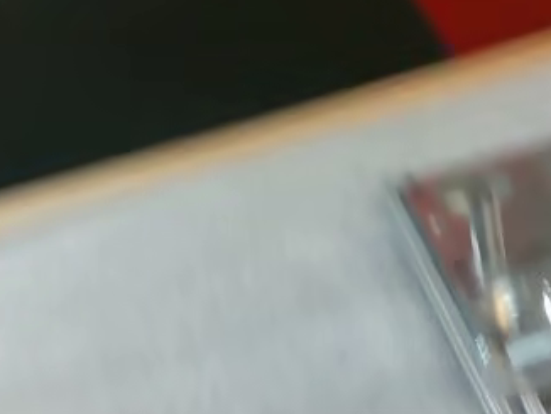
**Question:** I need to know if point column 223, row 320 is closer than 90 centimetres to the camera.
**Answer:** Yes

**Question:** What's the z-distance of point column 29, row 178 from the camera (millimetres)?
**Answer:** About 1156 millimetres from the camera.

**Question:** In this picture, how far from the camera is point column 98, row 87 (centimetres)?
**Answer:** It's 111.8 centimetres away.

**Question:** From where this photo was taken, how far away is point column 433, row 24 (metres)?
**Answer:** That's 1.169 metres.

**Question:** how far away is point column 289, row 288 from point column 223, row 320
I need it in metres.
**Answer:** approx 0.047 metres

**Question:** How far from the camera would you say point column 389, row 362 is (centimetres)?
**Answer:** The camera is 58.3 centimetres from point column 389, row 362.

